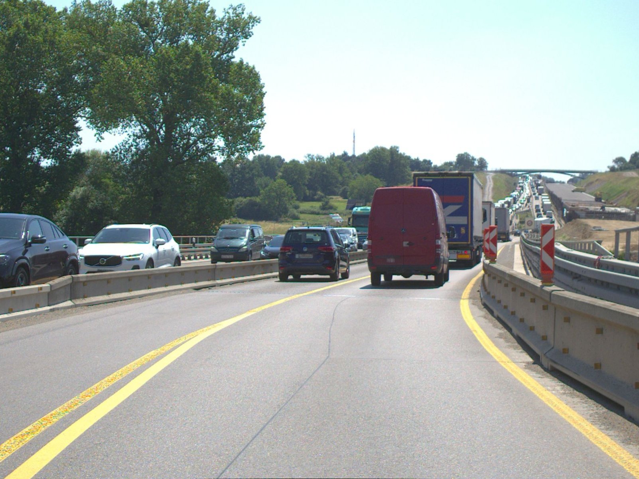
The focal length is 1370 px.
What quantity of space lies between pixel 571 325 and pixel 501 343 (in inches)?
156

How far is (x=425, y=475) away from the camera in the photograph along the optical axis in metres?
8.27

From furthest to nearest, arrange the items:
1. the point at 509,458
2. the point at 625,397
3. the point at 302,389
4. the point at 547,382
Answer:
the point at 547,382, the point at 302,389, the point at 625,397, the point at 509,458

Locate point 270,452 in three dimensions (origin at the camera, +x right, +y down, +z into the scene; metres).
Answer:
(-0.32, 1.39, 9.01)

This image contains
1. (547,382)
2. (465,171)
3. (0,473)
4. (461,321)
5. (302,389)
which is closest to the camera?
(0,473)

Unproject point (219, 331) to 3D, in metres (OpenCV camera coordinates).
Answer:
(-1.40, 1.29, 19.24)

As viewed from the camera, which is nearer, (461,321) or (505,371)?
(505,371)

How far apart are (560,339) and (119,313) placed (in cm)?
1030

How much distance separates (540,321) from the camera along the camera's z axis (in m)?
17.4

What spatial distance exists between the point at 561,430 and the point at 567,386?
2948 millimetres

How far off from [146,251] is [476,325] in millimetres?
14920

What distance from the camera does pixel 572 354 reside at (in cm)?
1331

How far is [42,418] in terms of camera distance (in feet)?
34.2

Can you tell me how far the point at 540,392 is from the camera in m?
12.5

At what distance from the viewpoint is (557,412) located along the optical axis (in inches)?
438

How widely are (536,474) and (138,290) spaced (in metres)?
19.6

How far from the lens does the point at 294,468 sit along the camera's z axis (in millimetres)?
8430

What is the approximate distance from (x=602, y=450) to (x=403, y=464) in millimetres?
1579

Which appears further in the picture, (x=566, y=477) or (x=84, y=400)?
(x=84, y=400)

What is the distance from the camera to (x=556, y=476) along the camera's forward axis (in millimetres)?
8251

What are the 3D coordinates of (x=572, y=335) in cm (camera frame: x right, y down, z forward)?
(257, 97, 1390)

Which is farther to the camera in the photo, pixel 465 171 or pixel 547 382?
pixel 465 171

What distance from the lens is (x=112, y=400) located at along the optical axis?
11.5 metres
